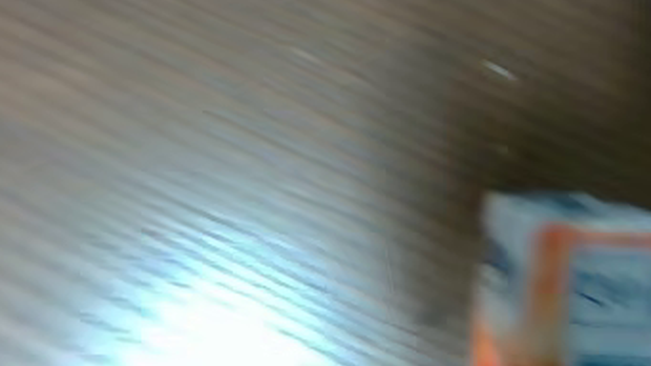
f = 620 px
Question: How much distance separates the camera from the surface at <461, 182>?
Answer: 14.0 cm

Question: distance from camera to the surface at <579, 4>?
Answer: 13.4 cm

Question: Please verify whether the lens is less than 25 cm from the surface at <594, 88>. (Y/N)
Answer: Y

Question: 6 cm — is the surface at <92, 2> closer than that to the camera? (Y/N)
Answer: N

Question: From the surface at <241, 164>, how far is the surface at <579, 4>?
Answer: 8.5 cm

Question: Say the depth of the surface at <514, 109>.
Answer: 13.8 cm

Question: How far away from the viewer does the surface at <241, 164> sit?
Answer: 14.7 cm

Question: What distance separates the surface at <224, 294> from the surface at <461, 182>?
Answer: 6.2 cm

